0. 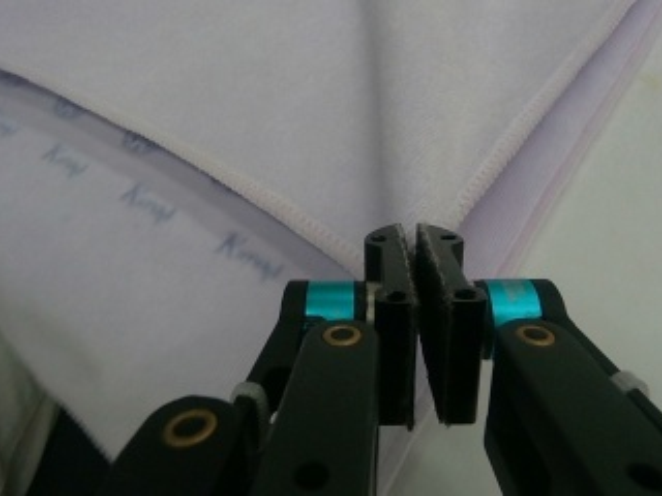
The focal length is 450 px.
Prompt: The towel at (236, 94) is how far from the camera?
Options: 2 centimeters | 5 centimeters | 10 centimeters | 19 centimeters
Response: 19 centimeters

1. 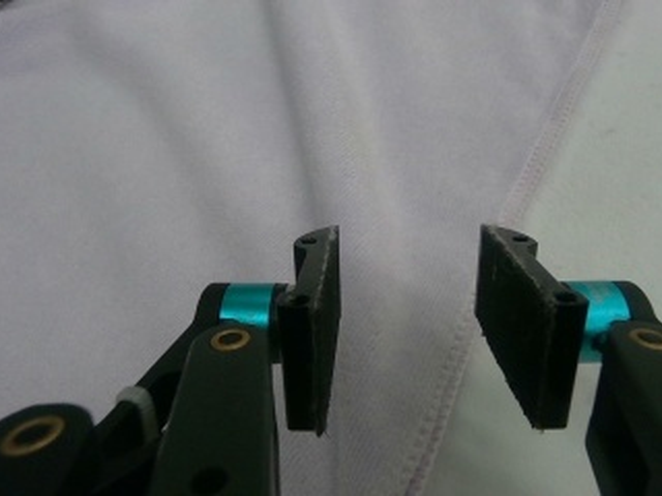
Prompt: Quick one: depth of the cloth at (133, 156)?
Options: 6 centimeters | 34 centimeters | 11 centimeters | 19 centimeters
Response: 19 centimeters

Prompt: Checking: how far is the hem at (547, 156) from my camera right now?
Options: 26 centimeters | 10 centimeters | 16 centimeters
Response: 16 centimeters

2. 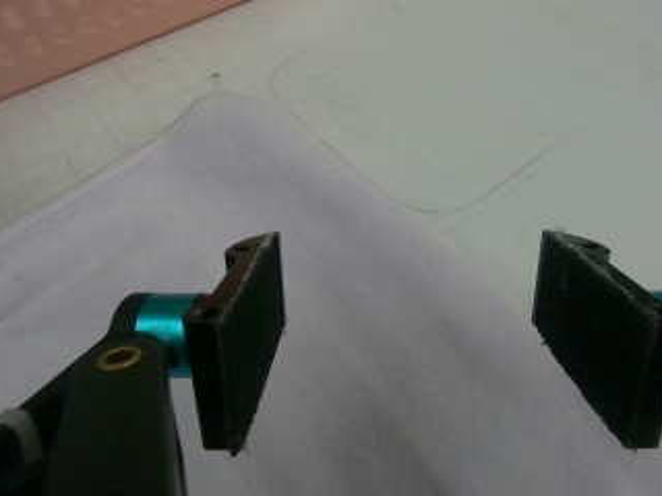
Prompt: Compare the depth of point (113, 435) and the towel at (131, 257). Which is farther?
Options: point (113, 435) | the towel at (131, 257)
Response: the towel at (131, 257)

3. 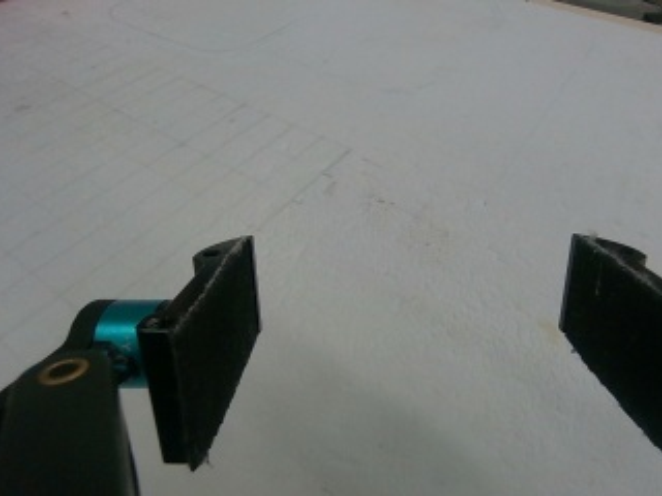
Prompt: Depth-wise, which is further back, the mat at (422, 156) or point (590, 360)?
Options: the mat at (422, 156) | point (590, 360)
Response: the mat at (422, 156)

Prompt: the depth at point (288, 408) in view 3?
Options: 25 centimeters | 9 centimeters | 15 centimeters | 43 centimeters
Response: 15 centimeters

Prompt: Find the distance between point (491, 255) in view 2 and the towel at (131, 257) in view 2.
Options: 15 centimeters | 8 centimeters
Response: 15 centimeters

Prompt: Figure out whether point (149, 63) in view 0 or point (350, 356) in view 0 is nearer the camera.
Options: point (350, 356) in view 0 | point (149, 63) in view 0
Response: point (350, 356) in view 0

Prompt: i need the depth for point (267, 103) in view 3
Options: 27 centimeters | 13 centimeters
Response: 27 centimeters

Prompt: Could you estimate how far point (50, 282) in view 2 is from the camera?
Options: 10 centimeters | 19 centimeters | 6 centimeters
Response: 19 centimeters

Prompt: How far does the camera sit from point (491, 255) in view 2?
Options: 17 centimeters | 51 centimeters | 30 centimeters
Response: 17 centimeters

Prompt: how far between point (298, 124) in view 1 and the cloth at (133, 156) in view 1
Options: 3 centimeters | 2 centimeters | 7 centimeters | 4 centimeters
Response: 7 centimeters

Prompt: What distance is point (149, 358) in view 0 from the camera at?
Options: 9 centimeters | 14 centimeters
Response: 14 centimeters

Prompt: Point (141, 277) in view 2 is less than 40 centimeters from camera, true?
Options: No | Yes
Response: Yes

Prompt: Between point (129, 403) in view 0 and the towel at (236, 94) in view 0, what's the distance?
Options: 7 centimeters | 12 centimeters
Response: 12 centimeters

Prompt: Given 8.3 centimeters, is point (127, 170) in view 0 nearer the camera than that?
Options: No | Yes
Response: No

